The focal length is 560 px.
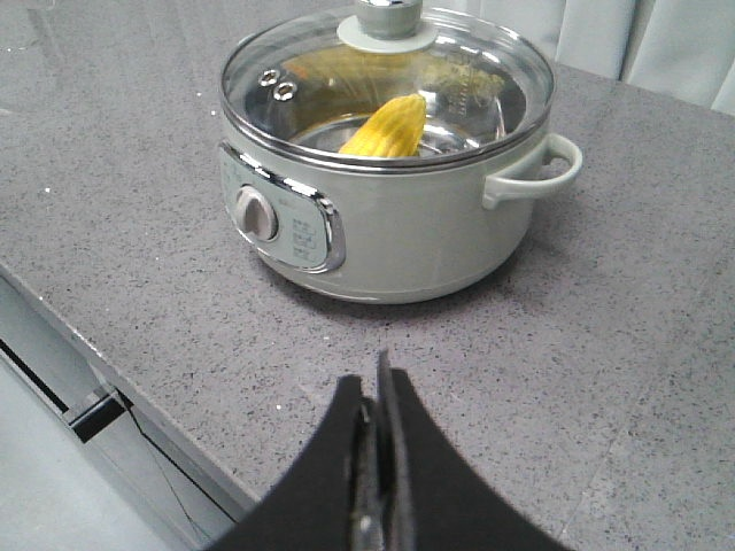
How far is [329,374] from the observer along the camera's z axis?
388mm

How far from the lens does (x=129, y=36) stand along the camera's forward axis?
31.26 inches

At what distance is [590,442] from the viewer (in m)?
0.351

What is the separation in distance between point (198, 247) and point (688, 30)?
56.7 centimetres

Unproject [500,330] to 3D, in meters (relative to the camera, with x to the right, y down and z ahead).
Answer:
(0.100, 0.050, 0.416)

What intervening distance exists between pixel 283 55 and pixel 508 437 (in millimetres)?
336

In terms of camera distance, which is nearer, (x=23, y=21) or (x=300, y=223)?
(x=300, y=223)

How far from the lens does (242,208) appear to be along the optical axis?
0.374m

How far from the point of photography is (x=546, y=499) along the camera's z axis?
1.071ft

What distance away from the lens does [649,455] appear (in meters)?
0.345

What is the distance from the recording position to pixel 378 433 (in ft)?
0.316

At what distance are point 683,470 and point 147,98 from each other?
637 mm

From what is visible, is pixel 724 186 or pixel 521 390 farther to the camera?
pixel 724 186

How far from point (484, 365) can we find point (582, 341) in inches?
3.01

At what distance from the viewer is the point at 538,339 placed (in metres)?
0.410

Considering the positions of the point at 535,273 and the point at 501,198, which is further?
the point at 535,273

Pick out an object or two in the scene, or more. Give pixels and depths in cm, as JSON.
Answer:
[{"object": "pot", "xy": [391, 195], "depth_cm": 33.9}]

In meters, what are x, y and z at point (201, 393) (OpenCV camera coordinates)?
(-0.108, 0.087, 0.378)
